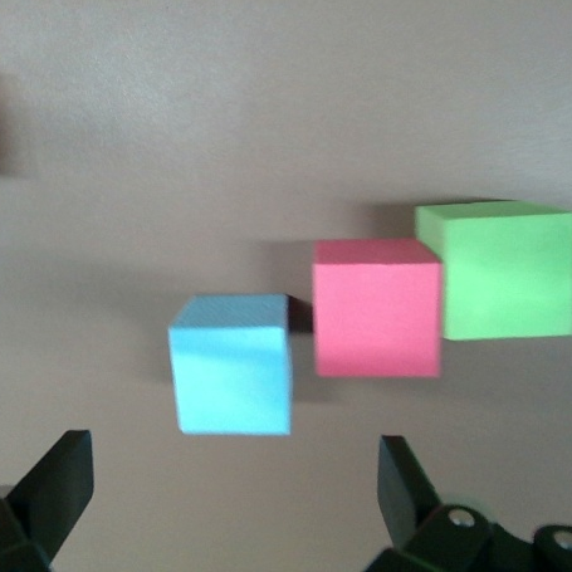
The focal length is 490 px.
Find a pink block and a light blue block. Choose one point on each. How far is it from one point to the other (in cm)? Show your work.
Pink block: pixel (376, 286), depth ≈ 23.7 cm
Light blue block: pixel (230, 352), depth ≈ 25.2 cm
Offset in the image plane ≈ 8.0 cm
Depth offset = 25.2 - 23.7 = 1.5 cm
Total distance = √(offset in the image plane² + depth offset²) = √(8.0² + 1.5²) = 8.1 cm
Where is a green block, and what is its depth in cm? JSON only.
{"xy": [507, 252], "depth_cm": 22.7}
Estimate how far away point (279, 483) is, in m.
0.337
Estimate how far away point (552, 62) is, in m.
0.257
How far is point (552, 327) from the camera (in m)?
0.234
